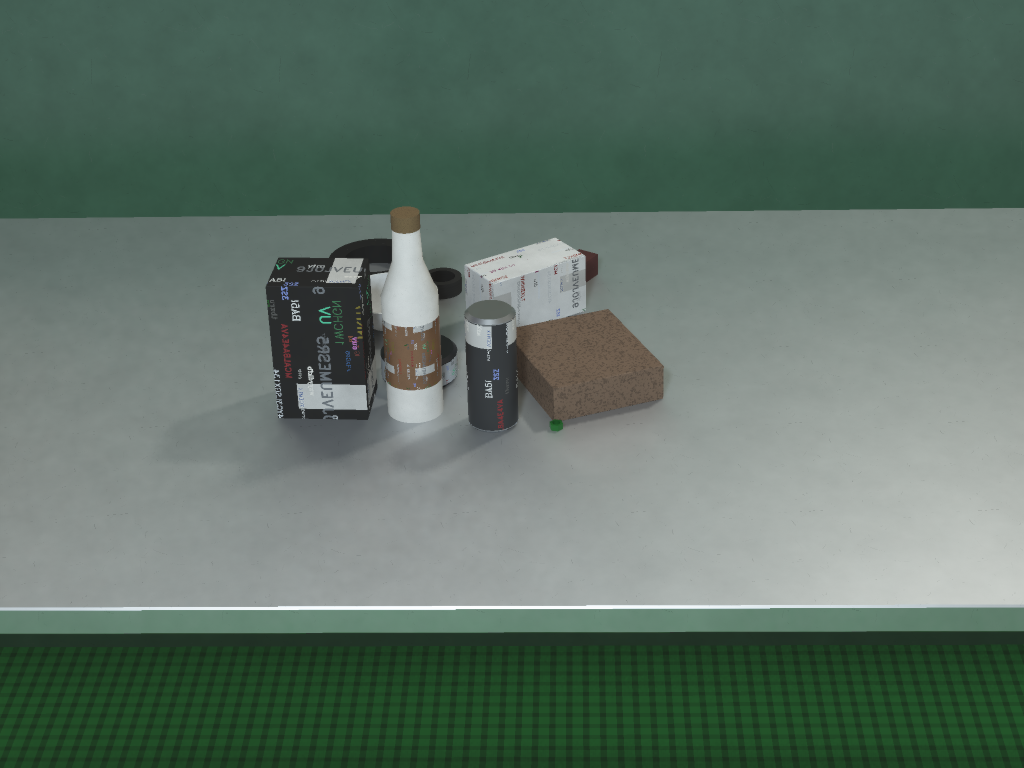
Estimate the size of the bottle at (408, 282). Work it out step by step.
Real span ~ 23.6 cm
Edges: (404, 207), (416, 422)
Apparent span = sqrt((416 - 404)**2 + (422 - 207)**2) = 215 px
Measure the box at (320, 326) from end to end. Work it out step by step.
Real span ~ 17.2 cm
Edges: (316, 258), (327, 418)
Apparent span = sqrt((327 - 316)**2 + (418 - 258)**2) = 160 px
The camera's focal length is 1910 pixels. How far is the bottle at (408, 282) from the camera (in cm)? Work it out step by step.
Distance from the camera = focal length * real span / apparent span = 1910 * 23.6 / 215 = 209.7 cm
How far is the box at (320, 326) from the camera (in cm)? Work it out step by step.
Distance from the camera = focal length * real span / apparent span = 1910 * 17.2 / 160 = 205.3 cm
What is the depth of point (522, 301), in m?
2.188
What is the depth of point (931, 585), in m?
1.748
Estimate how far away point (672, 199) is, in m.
2.659
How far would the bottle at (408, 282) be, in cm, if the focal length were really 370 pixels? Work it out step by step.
Distance from the camera = focal length * real span / apparent span = 370 * 23.6 / 215 = 40.6 cm
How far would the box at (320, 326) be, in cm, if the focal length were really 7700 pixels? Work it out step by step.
Distance from the camera = focal length * real span / apparent span = 7700 * 17.2 / 160 = 827.8 cm
